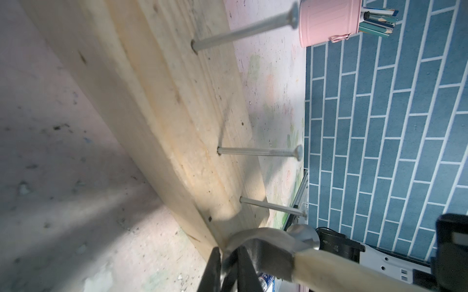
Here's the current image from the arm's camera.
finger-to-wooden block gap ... 0.084 m
